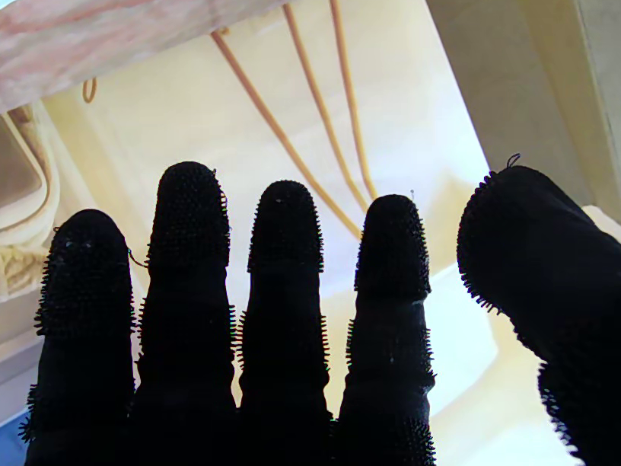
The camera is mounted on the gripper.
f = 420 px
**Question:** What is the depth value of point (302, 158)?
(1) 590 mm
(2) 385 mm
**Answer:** 1

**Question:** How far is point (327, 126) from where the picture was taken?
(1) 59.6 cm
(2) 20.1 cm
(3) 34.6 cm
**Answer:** 1

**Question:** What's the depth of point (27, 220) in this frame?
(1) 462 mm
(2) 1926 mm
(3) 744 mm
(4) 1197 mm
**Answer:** 1

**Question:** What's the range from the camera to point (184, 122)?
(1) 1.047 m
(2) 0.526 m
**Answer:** 2

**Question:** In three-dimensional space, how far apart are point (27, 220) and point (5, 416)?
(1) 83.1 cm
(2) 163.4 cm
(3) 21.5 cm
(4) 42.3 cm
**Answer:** 3

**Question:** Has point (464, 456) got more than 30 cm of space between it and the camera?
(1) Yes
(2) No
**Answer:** 1

